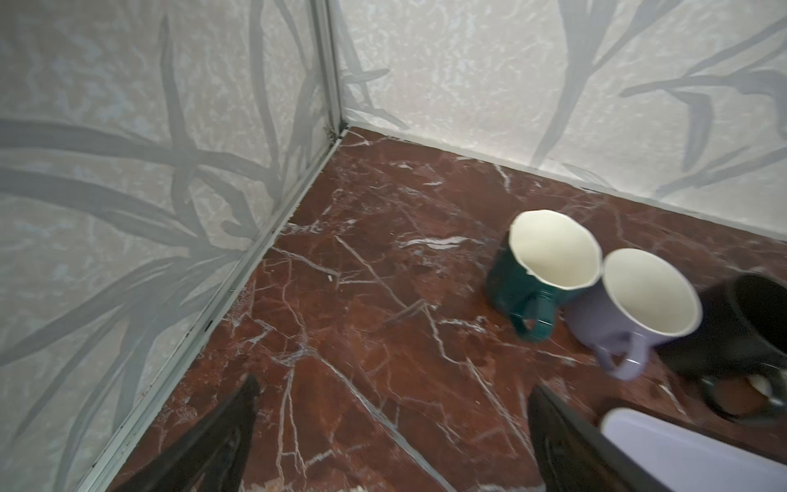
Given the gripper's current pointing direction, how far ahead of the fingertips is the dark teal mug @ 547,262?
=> roughly 7.9 in
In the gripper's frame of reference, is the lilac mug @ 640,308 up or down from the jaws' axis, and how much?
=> 4.4 in down
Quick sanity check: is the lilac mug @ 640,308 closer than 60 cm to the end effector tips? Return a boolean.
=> true
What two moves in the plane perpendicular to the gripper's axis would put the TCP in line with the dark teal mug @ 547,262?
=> 6.8 in right / 2.6 in down
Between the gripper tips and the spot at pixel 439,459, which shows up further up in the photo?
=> the gripper tips
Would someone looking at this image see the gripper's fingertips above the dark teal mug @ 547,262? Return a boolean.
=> false
